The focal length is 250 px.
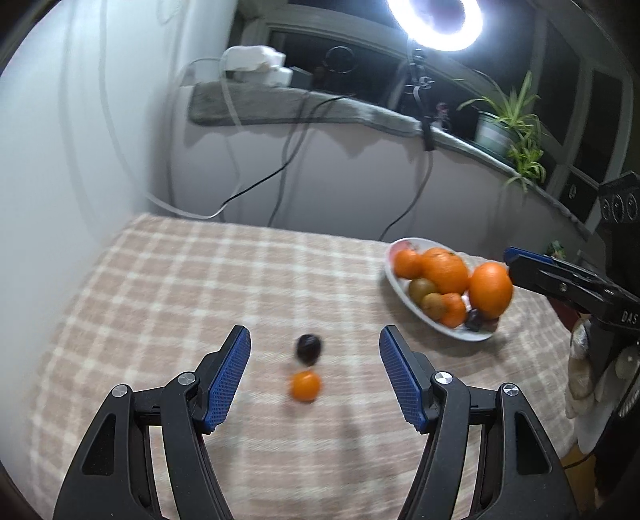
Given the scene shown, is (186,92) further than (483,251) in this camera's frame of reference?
No

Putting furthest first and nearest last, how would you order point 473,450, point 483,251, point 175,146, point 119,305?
1. point 483,251
2. point 175,146
3. point 119,305
4. point 473,450

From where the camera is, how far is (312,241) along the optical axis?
336 mm

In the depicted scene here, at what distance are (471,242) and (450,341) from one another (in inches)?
18.27

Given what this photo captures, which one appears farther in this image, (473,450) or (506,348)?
(506,348)

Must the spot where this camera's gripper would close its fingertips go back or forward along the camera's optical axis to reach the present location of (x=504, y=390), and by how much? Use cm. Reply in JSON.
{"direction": "back", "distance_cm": 7.0}

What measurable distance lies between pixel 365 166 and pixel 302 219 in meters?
0.173

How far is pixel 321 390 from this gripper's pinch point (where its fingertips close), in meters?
0.085

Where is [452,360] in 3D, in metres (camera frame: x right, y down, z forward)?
(0.151, 0.104, 0.228)

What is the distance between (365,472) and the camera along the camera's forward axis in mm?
132

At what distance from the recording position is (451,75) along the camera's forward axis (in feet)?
2.675

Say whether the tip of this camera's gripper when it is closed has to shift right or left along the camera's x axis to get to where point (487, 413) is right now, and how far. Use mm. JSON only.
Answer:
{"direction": "right", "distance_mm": 60}

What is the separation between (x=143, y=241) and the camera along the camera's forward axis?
0.264 meters

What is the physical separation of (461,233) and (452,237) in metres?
0.027

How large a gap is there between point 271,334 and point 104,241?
25.8cm

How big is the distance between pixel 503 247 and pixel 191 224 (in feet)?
2.684

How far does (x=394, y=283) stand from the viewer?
0.826 ft

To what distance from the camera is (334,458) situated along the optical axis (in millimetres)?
138

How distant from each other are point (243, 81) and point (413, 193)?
1.352 ft

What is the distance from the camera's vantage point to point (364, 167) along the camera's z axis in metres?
0.447

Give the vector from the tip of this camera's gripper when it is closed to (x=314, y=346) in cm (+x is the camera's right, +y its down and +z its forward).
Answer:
(-0.1, 3.1, 6.5)

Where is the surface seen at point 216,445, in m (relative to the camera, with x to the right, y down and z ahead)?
(-0.069, 0.125, 0.128)

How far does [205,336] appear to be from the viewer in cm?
19.6

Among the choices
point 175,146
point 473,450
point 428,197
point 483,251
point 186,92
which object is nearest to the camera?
point 473,450

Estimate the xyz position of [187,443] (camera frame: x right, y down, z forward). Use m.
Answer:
(-0.034, 0.046, 0.046)

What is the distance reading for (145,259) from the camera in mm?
245

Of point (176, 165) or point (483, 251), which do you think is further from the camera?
point (483, 251)
